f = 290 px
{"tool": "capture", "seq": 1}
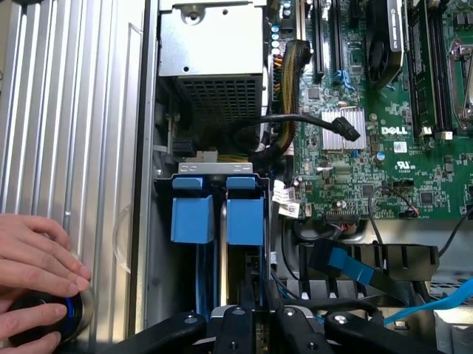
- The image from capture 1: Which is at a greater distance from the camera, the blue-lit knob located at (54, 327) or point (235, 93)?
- the blue-lit knob located at (54, 327)
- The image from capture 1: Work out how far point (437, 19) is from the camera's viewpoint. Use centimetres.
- 31.5 centimeters
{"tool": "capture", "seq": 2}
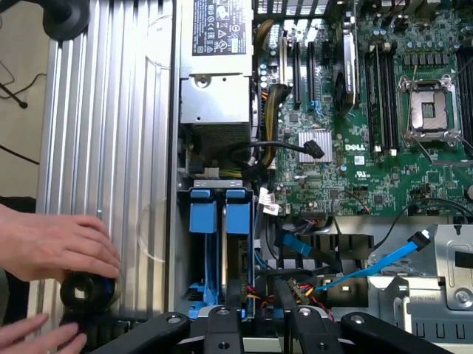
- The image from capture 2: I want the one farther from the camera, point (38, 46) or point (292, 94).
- point (38, 46)
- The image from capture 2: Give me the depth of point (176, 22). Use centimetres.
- 27.4 centimeters
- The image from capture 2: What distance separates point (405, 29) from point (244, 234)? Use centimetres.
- 38.6 centimeters
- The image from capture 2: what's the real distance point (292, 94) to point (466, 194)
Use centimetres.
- 27.2 centimeters
